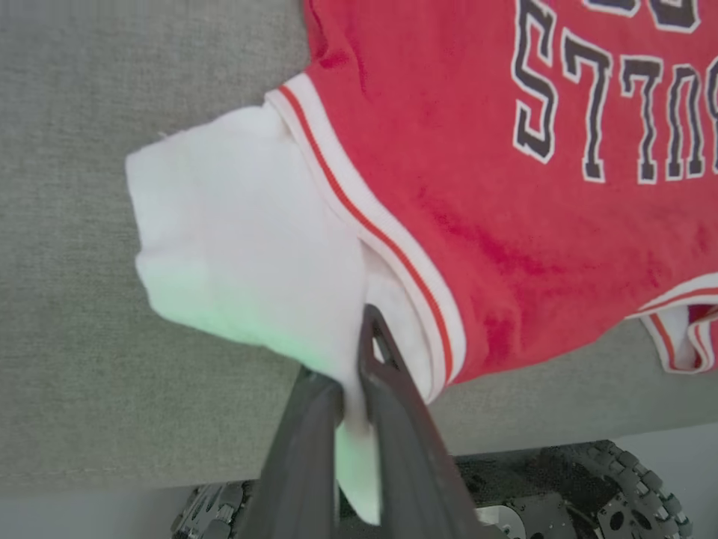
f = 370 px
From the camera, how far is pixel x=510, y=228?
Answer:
Somewhere near 15.6 cm.
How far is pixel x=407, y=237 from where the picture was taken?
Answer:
That's 13.6 cm.
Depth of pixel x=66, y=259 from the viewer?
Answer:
12.8 cm.
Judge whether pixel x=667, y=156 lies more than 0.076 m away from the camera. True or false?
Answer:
true
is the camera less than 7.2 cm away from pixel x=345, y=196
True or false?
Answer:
false
